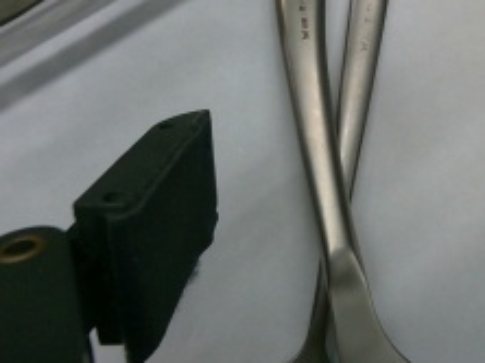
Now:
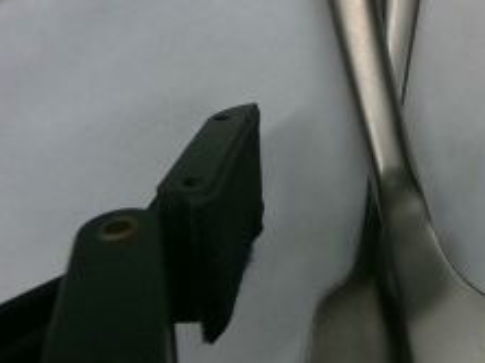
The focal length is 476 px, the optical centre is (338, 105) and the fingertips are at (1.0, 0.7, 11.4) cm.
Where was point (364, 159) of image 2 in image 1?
[316, 244]
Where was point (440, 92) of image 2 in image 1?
[383, 193]
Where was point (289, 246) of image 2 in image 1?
[246, 324]
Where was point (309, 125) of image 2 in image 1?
[271, 215]
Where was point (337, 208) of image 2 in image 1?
[292, 290]
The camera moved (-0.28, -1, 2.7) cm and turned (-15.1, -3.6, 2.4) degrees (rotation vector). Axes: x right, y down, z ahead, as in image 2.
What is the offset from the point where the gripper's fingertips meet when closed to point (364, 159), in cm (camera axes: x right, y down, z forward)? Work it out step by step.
Same point in image 1: (316, 244)
Lens distortion: small
With the camera's turn undone = (316, 244) rotated by (15.1, 3.6, -2.4) degrees = (349, 115)
Parallax in y = 115 - 159 = -44 px
Pixels from centre = 115 - 105 = 10 px
Depth = (focal length · move down - pixels from centre · move ahead) / parallax = (476 · (-1) - 10 · 2.7) / (-44) = (-476 - 27) / (-44) = -503 / (-44) = 11.4 cm
Right of the camera = (x - centre x) · depth / focal length = (364 - 338) · 11.4 / 476 = 0.6 cm
Down from the camera = (y - centre y) · depth / focal length = (159 - 105) · 11.4 / 476 = 1.3 cm
From the fingertips = (right, down, depth) - fingertips = (0.6, 1.3, 11.4) - (1.0, 0.7, 11.4) = (-0.4, 0.6, 0.0) cm
Is that point where the fingertips would close? yes
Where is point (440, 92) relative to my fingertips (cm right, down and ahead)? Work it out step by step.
Same point in image 1: (383, 193)
Lens distortion: small
With the camera's turn undone = (383, 193) rotated by (15.1, 3.6, -2.4) degrees = (414, 64)
Parallax in y = 64 - 92 = -28 px
Pixels from centre = 64 - 105 = -41 px
Depth = (focal length · move down - pixels from centre · move ahead) / parallax = (476 · (-1) - (-41) · 2.7) / (-28) = (-476 - (-110.7)) / (-28) = -365.3 / (-28) = 13.0 cm
Right of the camera = (x - centre x) · depth / focal length = (440 - 338) · 13.0 / 476 = 2.8 cm
Down from the camera = (y - centre y) · depth / focal length = (92 - 105) · 13.0 / 476 = -0.4 cm
From the fingertips = (right, down, depth) - fingertips = (2.8, -0.4, 13.0) - (1.0, 0.7, 11.4) = (1.8, -1.1, 1.6) cm
Is that point where the fingertips would close? no
